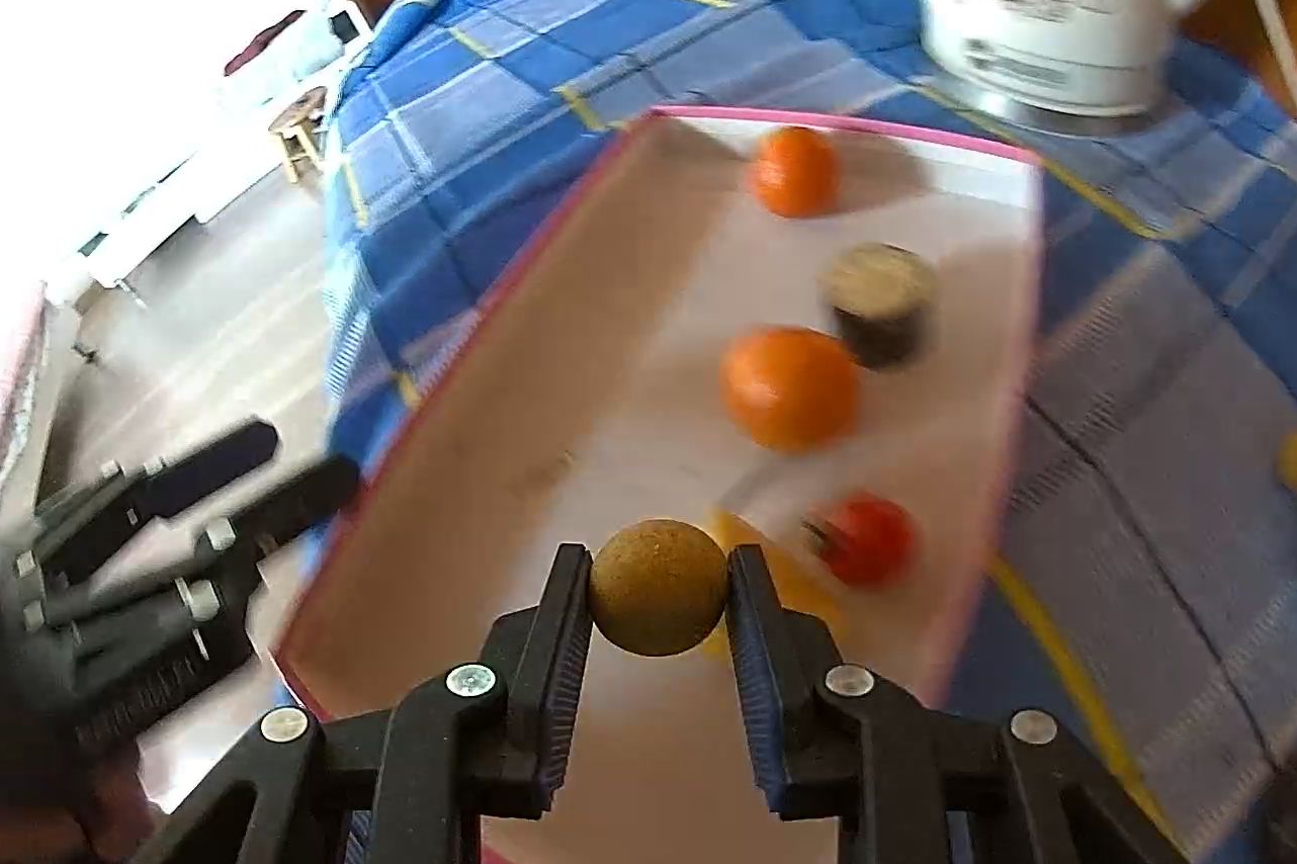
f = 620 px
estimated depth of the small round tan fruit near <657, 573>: 11cm
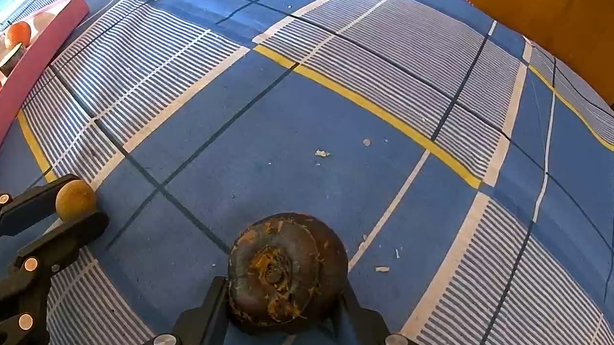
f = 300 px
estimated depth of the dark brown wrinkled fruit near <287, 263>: 10cm
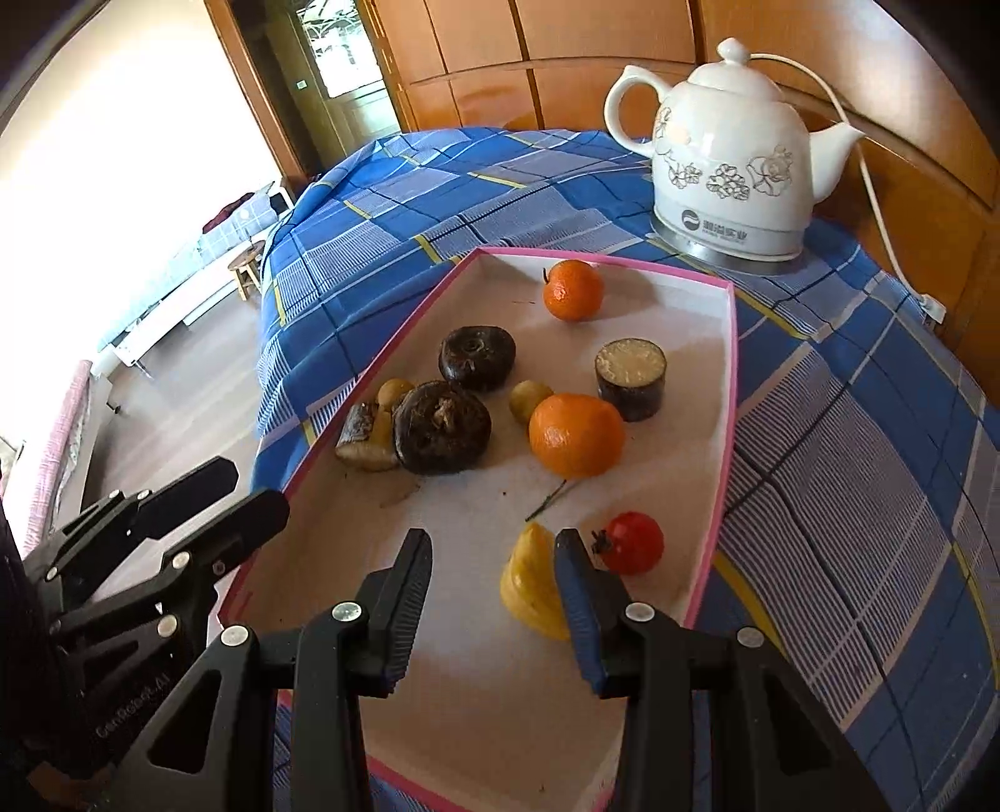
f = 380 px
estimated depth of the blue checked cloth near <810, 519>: 14cm
